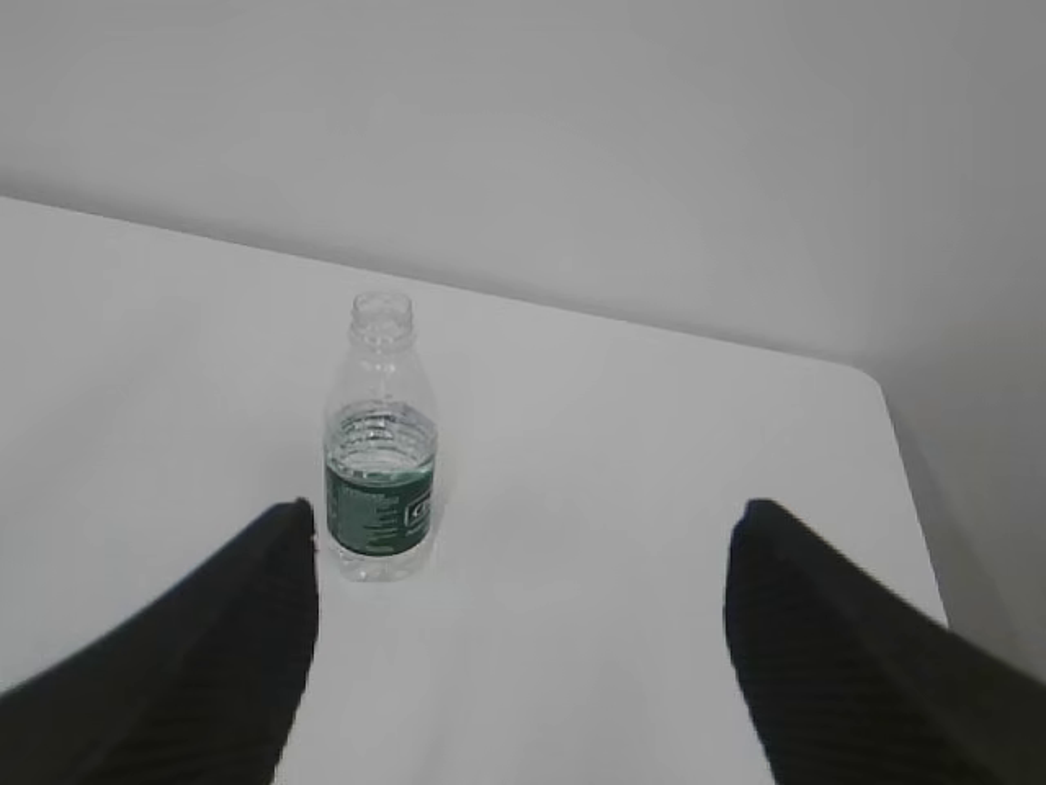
From where the picture was taken, the bottle at pixel (379, 417) is about 40.9 cm away.
A gripper closing on the bottle at pixel (379, 417) needs an opening of about 5.8 cm.
